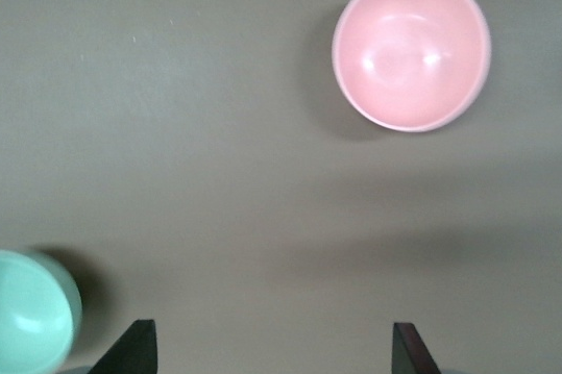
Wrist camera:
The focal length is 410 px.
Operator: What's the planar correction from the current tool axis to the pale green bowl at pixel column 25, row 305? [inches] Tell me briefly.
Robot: It's 11.4 inches to the left and 4.0 inches down.
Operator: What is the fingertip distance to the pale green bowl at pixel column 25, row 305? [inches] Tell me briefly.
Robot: Approximately 15.9 inches.
